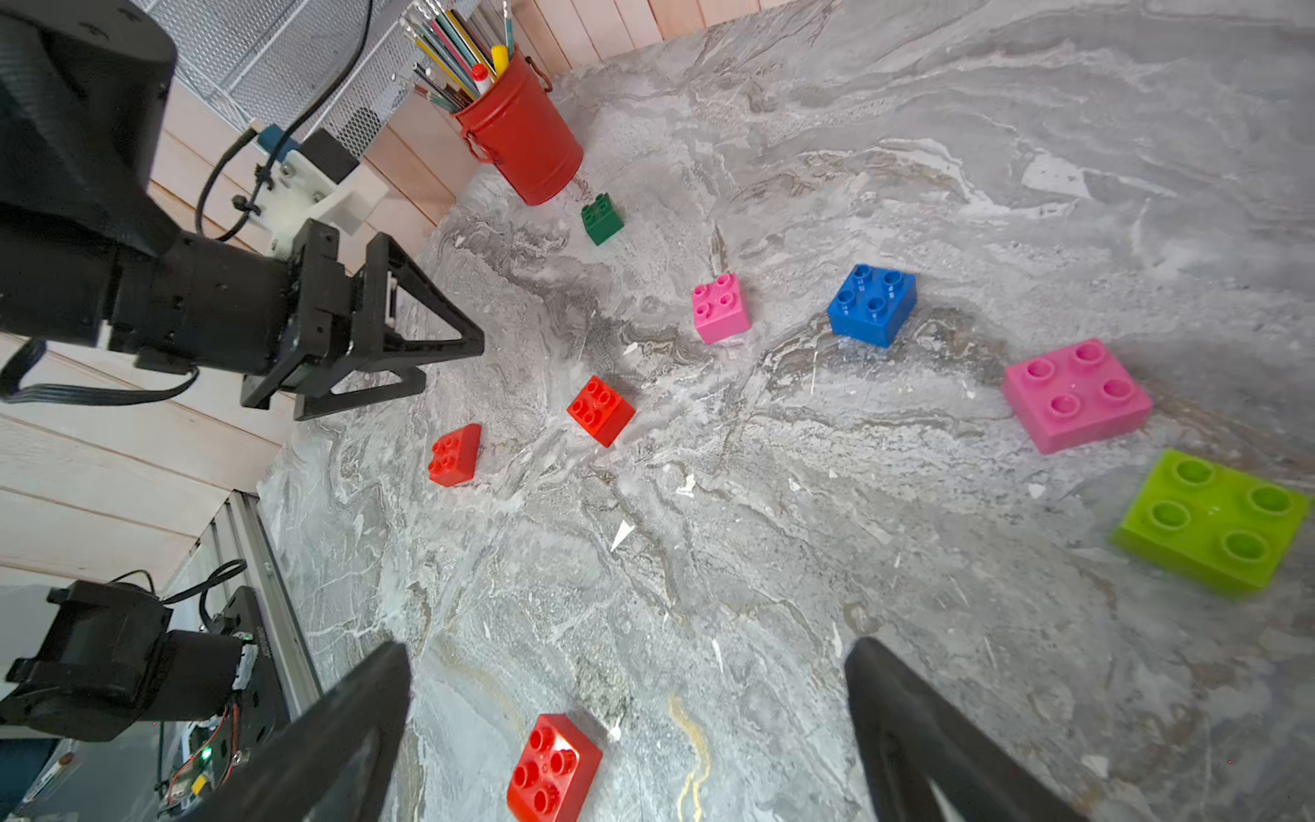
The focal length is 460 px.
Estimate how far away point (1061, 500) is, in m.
0.184
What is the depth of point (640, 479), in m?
0.296
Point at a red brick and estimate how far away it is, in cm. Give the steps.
Location: (553, 768)
Edge pixels: (520, 759), (590, 787)
Size in the image = √((590 - 520)² + (787 - 759)²) = 75 px
True size ≈ 3.8 cm
Depth = focal length · true size / size in the image = 460 · 3.8 / 75 = 23.3 cm
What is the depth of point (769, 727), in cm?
20.2
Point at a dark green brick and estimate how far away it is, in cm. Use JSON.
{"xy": [601, 218], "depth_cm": 42.3}
